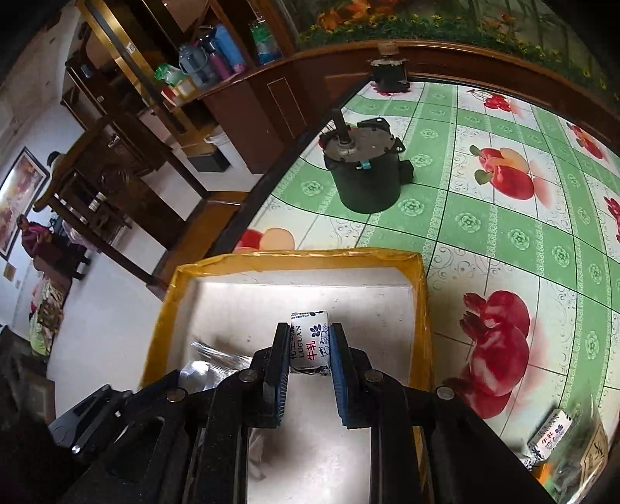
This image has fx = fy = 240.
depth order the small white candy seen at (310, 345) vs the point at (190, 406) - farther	small white candy seen at (310, 345)
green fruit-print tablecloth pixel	(484, 233)
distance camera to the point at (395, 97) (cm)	28.9
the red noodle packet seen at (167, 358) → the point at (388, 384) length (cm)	red noodle packet not visible
